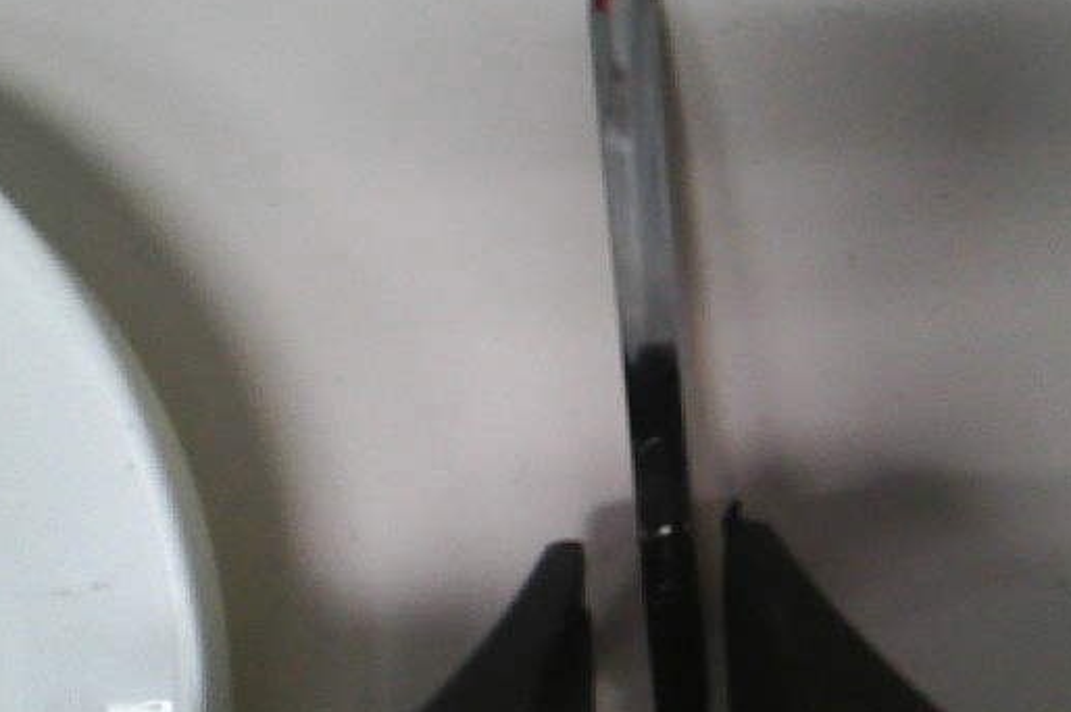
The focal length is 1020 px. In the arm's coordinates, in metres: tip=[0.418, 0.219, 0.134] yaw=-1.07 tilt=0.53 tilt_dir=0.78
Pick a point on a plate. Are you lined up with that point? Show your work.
Plate: pixel (103, 685)
Going straight down, the gripper lands at: (676, 604)
Error right in the image ≈ -0.073 m
Error up in the image ≈ -0.009 m
Image right, in the arm's axes = (cos(yaw), sin(yaw)) = (cos(-1.07), sin(-1.07)) = (0.480, -0.877)
Image up, in the arm's axes = (-sin(yaw), cos(yaw)) = (0.877, 0.480)
Move = error right * image right + error up * image up = -0.073 * (0.480, -0.877) + (-0.009) * (0.877, 0.480) = (-0.043, 0.060) m
Target = tip + move = (0.418, 0.219) + (-0.043, 0.060) = (0.375, 0.279) m
Length of the move = sqrt((-0.043)^2 + 0.060^2) = 0.074 m
Lined up (within 0.02 m)? 0.074 >= 0.02, so no
